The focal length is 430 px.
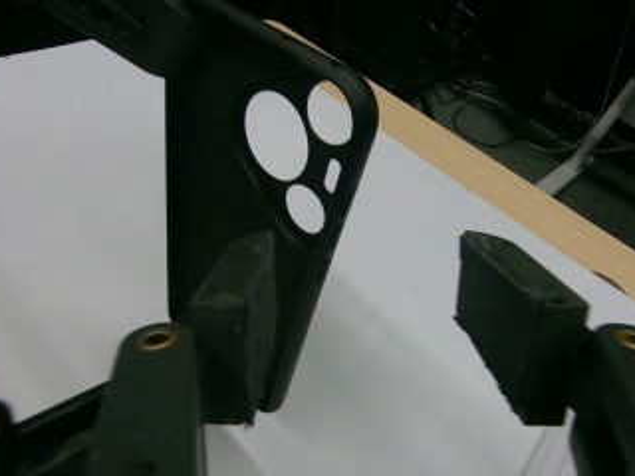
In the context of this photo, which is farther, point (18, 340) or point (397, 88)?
point (397, 88)

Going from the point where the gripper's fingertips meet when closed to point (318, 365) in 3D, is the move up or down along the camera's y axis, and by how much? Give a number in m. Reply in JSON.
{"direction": "down", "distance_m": 0.073}

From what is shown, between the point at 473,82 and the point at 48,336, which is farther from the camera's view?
the point at 473,82

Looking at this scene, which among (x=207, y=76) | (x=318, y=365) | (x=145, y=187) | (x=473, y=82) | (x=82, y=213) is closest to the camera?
(x=207, y=76)

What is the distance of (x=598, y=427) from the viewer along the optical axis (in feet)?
0.20

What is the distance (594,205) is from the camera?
1.48 m

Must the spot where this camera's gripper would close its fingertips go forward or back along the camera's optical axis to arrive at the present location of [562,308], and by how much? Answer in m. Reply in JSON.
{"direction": "back", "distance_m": 0.044}

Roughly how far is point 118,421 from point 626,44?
183.0cm

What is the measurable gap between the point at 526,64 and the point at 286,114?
1466mm

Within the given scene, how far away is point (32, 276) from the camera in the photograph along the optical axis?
0.28 m

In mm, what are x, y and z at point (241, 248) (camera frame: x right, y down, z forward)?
(-16, 2, 90)

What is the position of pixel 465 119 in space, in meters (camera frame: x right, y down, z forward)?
(0.589, -0.470, 1.691)

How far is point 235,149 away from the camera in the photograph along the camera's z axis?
145mm

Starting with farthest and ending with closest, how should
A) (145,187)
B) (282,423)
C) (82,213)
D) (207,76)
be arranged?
(145,187) → (82,213) → (282,423) → (207,76)

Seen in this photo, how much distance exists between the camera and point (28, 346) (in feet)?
0.82

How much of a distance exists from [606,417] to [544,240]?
0.39m

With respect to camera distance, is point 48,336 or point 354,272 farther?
point 354,272

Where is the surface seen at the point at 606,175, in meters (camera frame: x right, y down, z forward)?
(1.106, -0.240, 1.605)

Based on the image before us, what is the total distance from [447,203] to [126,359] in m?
0.36

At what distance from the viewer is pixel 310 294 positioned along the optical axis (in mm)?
145

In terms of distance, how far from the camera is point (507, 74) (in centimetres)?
168.8

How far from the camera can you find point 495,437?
0.833 feet

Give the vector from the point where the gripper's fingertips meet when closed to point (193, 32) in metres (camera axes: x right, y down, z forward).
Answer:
(-0.048, -0.066, 0.013)

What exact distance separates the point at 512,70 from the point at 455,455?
174.0 cm

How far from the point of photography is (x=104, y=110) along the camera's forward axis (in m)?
0.40

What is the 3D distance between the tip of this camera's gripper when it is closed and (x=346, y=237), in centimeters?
23.0

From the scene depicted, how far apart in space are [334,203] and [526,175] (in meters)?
1.60
